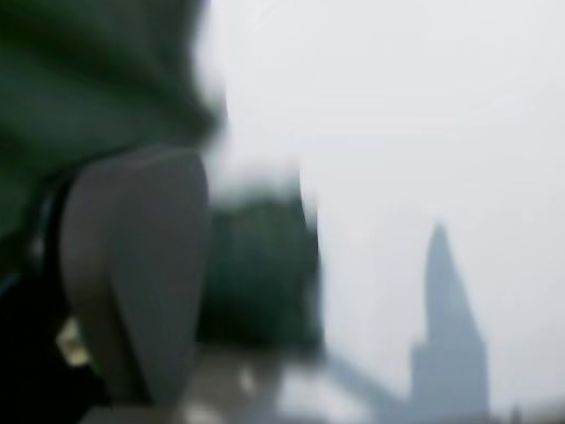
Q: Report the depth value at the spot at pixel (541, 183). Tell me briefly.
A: Close to 23.0 centimetres.
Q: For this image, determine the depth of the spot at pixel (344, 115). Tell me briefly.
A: 21.6 centimetres, roughly.
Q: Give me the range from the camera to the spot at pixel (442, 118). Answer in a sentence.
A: It's about 22.1 centimetres away.
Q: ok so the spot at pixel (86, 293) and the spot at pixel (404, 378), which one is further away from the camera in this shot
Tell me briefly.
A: The spot at pixel (404, 378), I'd say.
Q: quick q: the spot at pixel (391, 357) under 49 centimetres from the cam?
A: yep
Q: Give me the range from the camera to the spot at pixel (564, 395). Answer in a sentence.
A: The camera is 24.5 centimetres from the spot at pixel (564, 395).
